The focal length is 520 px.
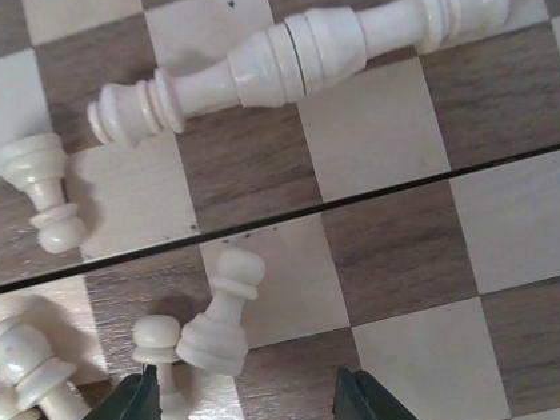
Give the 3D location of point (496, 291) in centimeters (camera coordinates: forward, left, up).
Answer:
(12.6, -5.0, -1.9)

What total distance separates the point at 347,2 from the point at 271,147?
3.9cm

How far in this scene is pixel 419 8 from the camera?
0.375 feet

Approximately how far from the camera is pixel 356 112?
127 mm

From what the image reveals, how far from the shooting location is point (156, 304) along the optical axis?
127 millimetres

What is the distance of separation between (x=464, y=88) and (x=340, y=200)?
0.04 m

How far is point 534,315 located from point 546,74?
0.06 m

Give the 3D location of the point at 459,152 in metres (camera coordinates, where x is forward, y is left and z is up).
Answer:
(0.126, -0.042, 0.013)

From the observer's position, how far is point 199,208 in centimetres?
12.7

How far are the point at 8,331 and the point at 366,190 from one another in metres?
0.09

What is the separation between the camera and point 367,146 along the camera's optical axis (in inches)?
4.99

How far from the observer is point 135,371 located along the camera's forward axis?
0.417ft

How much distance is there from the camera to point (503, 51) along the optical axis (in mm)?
127

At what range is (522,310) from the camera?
0.412 ft

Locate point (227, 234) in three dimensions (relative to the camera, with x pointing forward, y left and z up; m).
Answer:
(0.128, 0.013, -0.006)

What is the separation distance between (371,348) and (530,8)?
0.288ft

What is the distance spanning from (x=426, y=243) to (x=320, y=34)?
5.4cm

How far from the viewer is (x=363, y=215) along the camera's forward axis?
126mm
